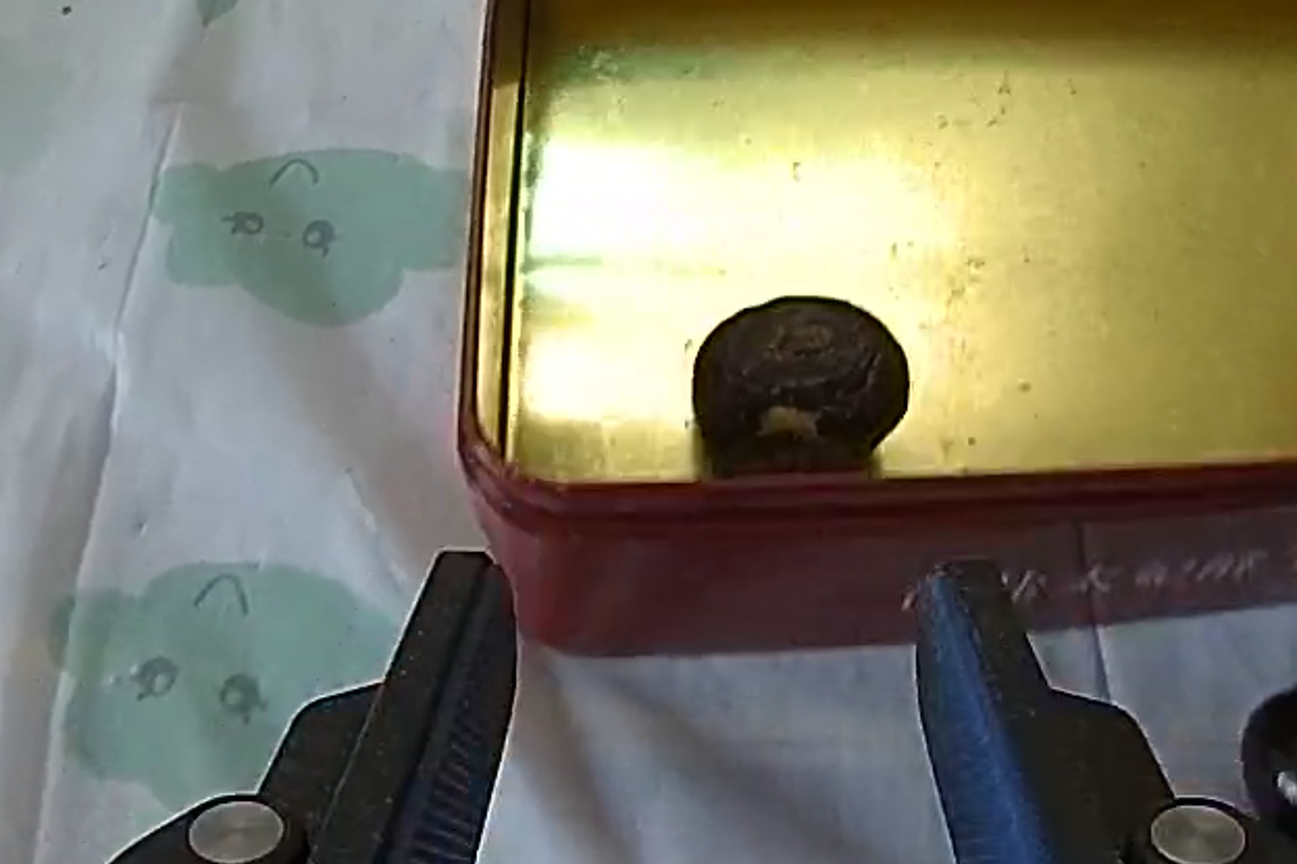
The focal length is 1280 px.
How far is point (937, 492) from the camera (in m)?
0.152
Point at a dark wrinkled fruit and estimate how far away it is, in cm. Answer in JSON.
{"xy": [800, 384], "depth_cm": 19.6}
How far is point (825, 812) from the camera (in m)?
0.174
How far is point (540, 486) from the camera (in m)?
0.154
